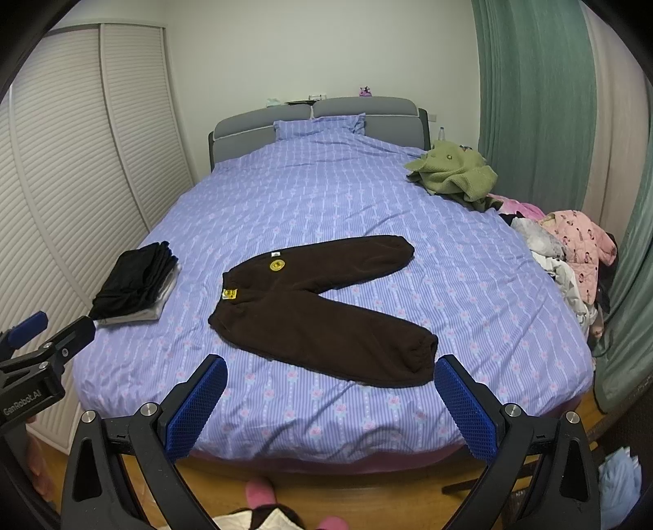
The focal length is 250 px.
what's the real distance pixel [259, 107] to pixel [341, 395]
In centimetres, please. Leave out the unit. 233.1
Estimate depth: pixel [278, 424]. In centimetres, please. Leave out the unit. 40.3
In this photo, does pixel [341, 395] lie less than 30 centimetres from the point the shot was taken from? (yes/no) no
